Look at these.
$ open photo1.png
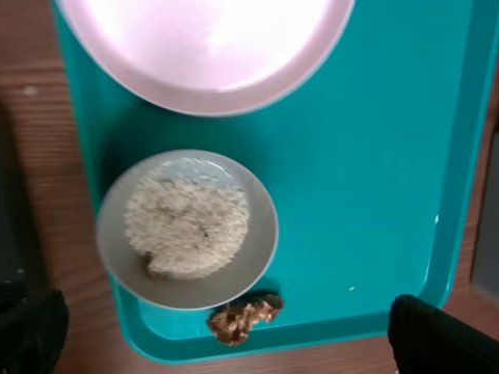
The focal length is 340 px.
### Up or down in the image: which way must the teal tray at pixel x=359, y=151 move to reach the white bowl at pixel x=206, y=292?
down

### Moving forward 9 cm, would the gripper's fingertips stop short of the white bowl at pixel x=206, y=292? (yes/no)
yes

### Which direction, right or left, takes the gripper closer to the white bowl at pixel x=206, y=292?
left

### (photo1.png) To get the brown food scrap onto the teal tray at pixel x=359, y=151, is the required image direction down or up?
up

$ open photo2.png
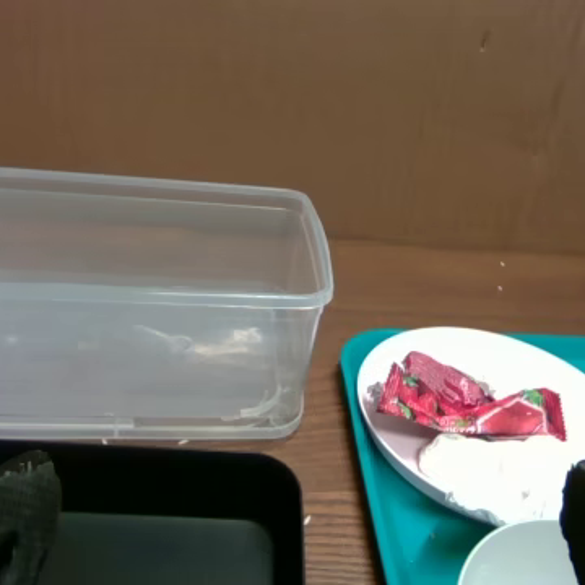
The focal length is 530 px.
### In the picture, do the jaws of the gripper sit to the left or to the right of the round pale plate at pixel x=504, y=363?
left

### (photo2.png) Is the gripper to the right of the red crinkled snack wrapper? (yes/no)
no

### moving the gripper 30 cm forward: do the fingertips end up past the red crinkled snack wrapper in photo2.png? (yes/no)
yes

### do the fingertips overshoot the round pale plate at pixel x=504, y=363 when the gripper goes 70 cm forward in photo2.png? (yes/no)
yes

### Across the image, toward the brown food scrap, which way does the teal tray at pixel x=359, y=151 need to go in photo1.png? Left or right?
left

